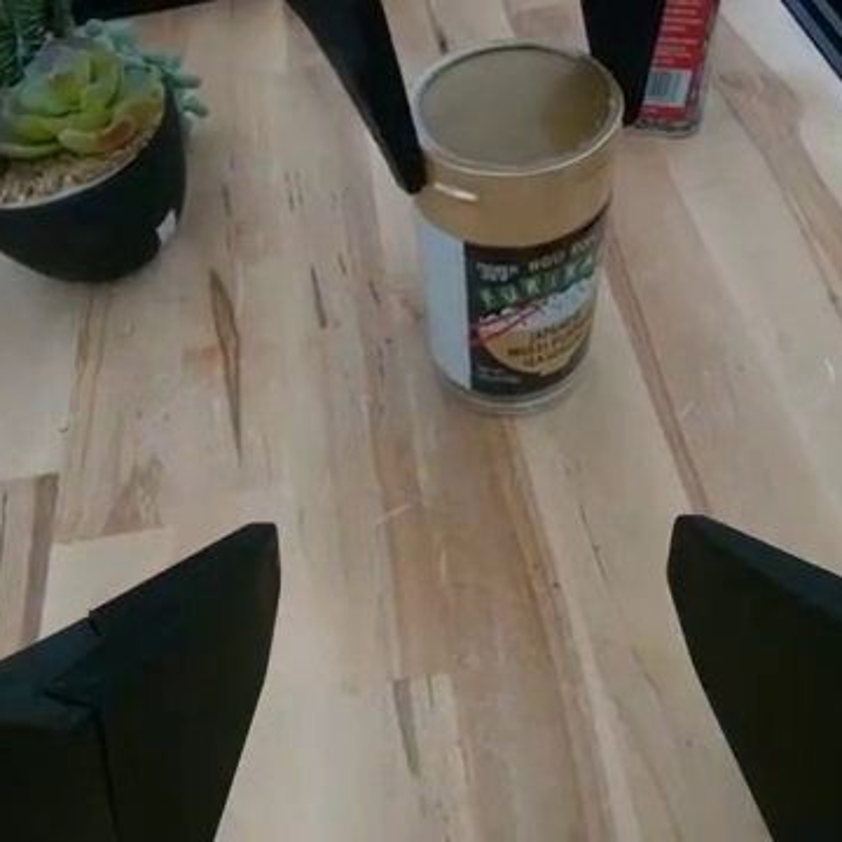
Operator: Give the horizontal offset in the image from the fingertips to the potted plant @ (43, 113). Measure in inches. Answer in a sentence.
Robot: To be in line with the potted plant @ (43, 113), the fingertips should slide 6 inches left.
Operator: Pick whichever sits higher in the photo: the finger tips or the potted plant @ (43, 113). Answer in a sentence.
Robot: In the photo, the potted plant @ (43, 113) appears higher than the finger tips.
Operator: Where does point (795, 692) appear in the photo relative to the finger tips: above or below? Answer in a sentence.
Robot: In the photo, point (795, 692) is below the finger tips.
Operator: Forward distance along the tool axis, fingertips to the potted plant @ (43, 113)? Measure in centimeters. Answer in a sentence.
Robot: The potted plant @ (43, 113) lies ahead of the gripper tips, along the gripper axis, by 21 centimeters.
